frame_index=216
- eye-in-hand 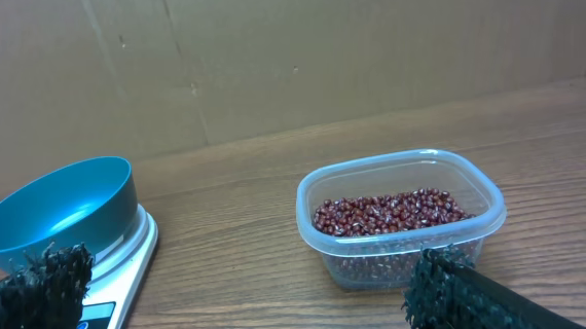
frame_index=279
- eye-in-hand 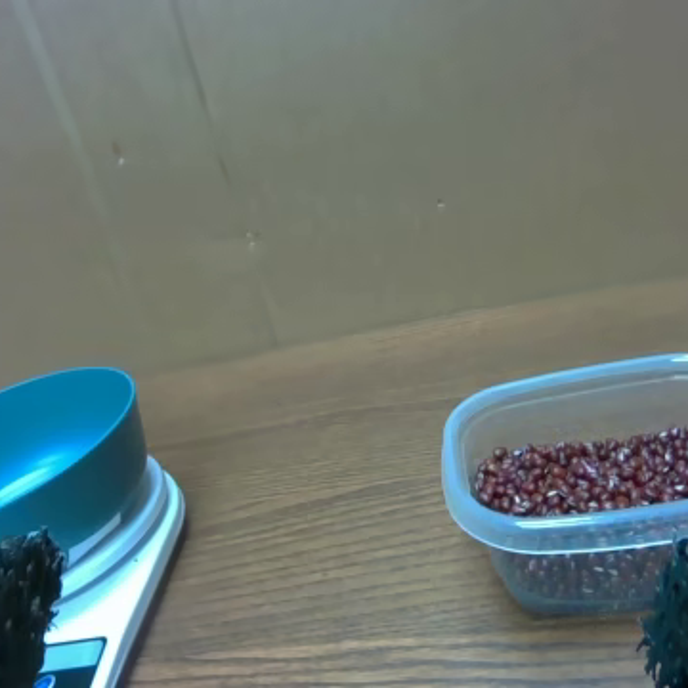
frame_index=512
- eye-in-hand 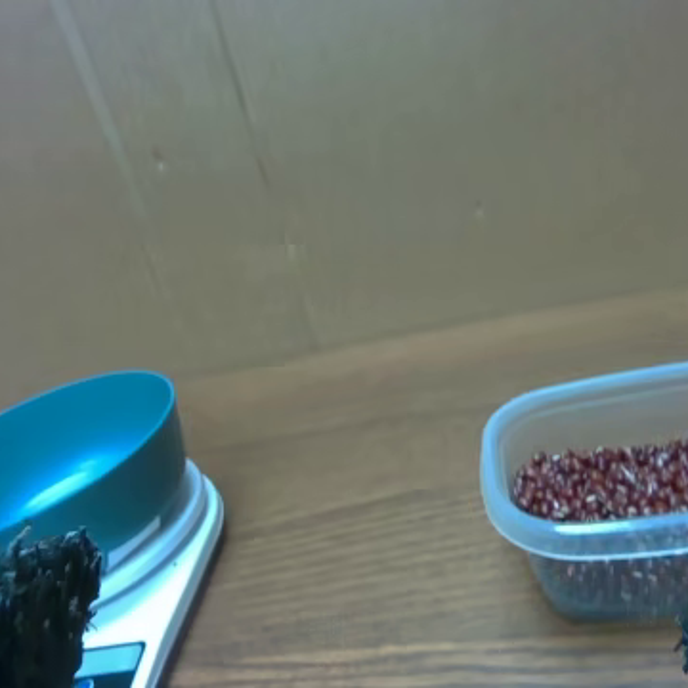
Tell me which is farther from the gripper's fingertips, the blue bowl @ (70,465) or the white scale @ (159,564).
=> The blue bowl.
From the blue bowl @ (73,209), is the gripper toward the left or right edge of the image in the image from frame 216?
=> Right.
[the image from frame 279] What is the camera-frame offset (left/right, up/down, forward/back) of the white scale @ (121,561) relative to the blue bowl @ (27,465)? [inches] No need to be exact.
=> 4 inches to the right, 2 inches down, 3 inches back.
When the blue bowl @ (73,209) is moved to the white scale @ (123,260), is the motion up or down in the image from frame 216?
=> Down.
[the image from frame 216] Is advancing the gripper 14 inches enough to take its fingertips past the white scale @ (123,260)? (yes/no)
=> Yes.
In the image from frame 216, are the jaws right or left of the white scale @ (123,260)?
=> Right.
